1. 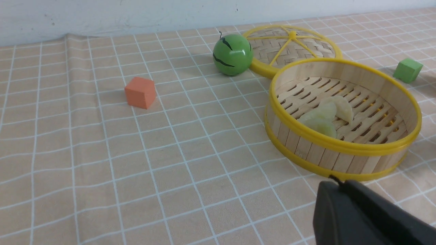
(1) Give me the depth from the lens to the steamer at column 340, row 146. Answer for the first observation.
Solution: about 0.385 m
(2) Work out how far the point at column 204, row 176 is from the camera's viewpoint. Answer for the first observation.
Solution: about 0.418 m
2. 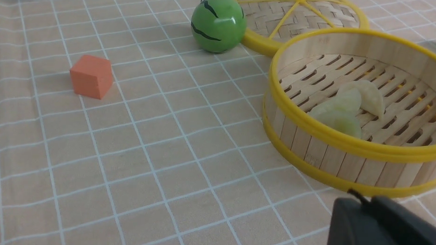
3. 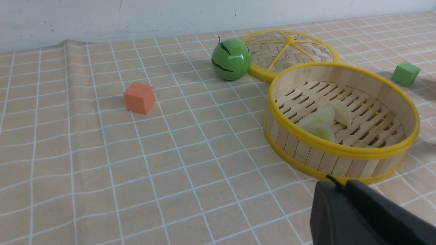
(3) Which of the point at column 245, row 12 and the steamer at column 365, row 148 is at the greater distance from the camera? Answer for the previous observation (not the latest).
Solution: the point at column 245, row 12
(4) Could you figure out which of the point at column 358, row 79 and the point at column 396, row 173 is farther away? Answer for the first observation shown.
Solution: the point at column 358, row 79
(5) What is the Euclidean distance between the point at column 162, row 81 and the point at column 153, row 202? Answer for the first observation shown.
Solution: about 0.263 m
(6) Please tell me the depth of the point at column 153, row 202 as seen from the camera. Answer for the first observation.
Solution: about 0.382 m
